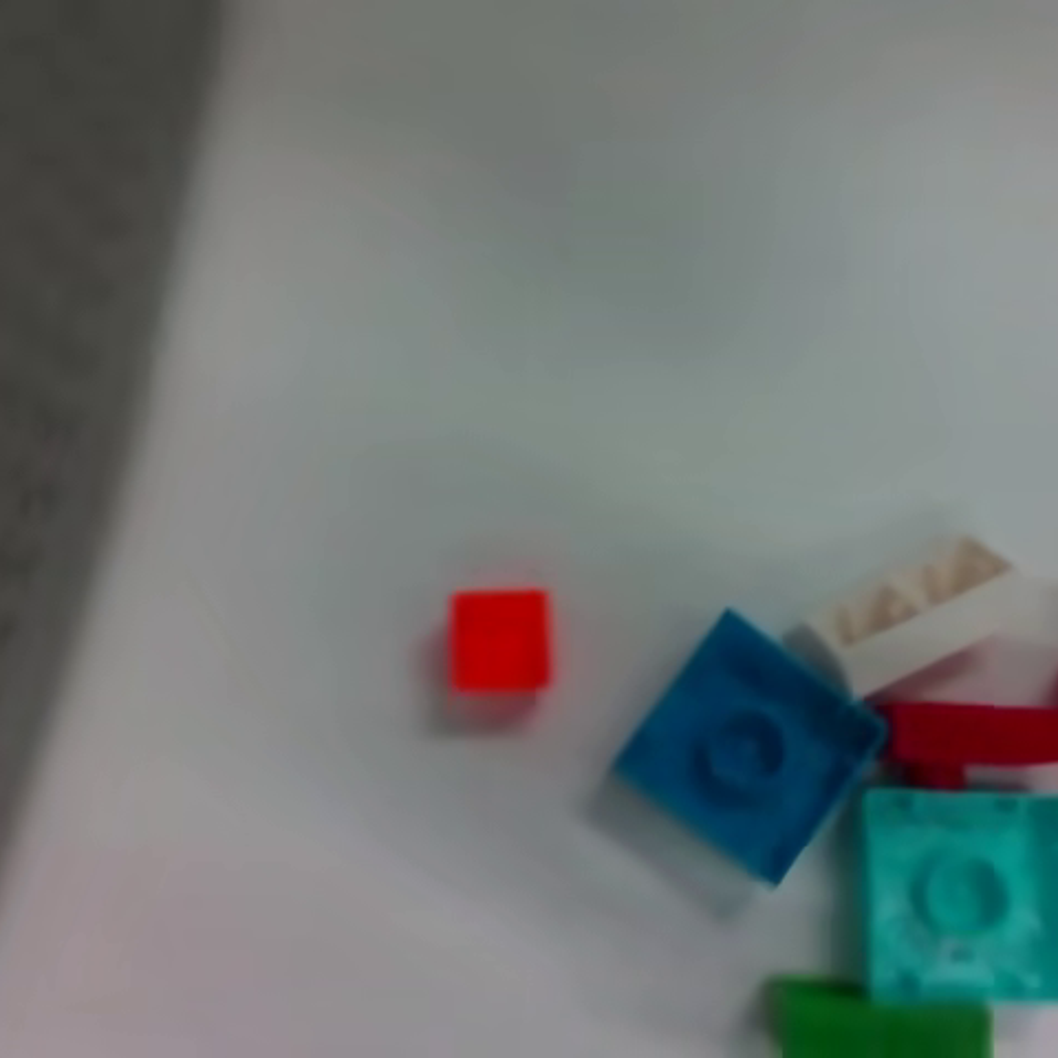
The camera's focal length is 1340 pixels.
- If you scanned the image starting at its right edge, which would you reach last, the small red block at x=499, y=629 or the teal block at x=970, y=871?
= the small red block
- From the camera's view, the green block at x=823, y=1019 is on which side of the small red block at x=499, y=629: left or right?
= right
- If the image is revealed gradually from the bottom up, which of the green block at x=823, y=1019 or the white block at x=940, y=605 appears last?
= the white block
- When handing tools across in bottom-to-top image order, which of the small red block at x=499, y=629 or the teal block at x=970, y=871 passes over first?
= the teal block
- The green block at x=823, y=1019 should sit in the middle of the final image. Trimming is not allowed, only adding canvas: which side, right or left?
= right
